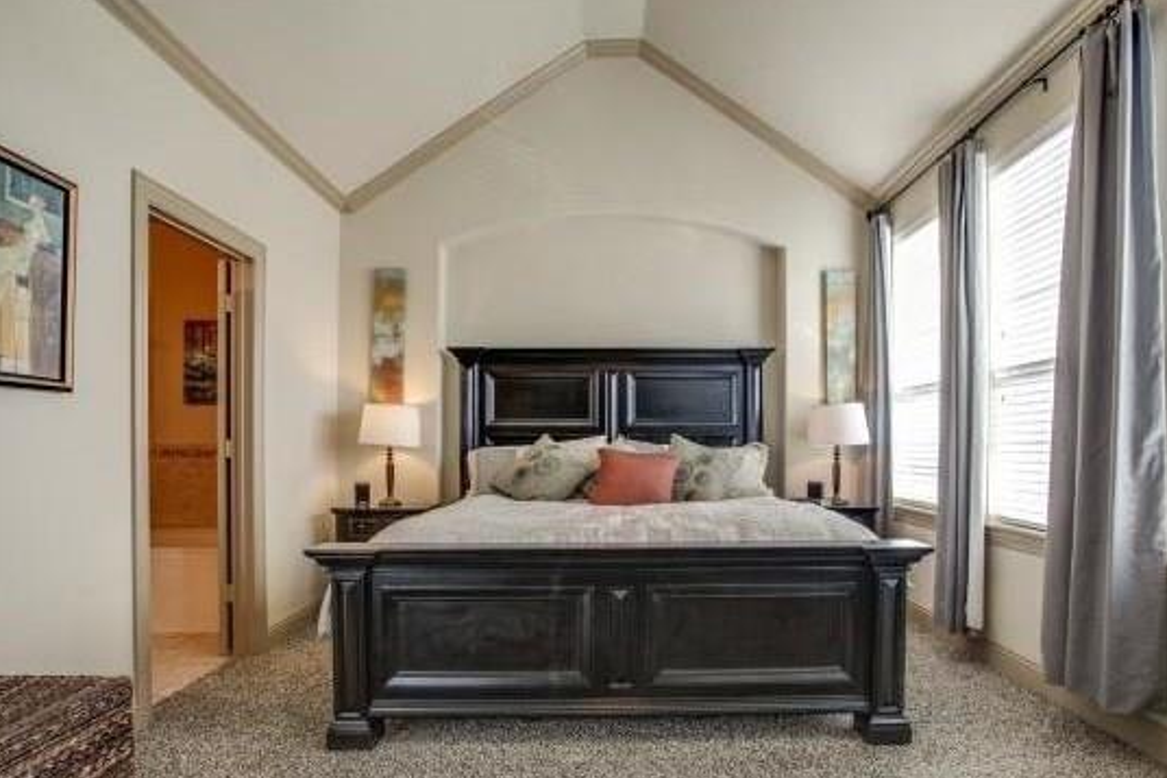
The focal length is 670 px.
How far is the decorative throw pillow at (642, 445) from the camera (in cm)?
430.1
